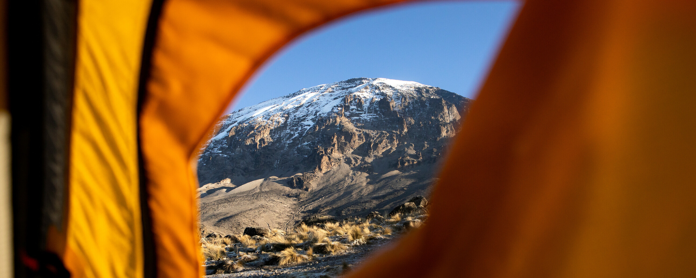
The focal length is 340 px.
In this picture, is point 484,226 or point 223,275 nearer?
point 484,226

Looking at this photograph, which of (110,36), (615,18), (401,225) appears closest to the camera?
(615,18)

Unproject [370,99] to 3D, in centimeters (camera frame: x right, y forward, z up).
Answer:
(401, 5938, 700)

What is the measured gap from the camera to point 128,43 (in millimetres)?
1058

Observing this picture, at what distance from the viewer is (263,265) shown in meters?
4.30

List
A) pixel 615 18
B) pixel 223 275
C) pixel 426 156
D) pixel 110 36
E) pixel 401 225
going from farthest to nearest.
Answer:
pixel 426 156 > pixel 401 225 > pixel 223 275 > pixel 110 36 > pixel 615 18

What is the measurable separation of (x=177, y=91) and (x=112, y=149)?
0.35 meters

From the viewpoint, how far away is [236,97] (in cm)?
104

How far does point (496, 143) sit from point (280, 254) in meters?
4.32

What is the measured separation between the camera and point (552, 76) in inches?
23.3

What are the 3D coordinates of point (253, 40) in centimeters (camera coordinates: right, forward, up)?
(-27, 96, 28)

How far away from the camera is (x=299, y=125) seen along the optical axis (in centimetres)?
5694

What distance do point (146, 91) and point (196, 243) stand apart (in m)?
0.54

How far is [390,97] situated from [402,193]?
117ft

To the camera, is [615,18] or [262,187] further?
[262,187]

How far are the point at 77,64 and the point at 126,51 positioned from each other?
8.3 inches

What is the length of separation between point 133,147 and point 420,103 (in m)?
54.5

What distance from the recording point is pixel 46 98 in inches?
45.2

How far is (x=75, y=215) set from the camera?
1.22m

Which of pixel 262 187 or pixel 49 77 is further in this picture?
pixel 262 187

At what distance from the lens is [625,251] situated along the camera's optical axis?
1.74ft

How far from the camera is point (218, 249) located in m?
5.50

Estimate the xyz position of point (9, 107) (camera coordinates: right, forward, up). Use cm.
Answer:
(-115, 116, 11)
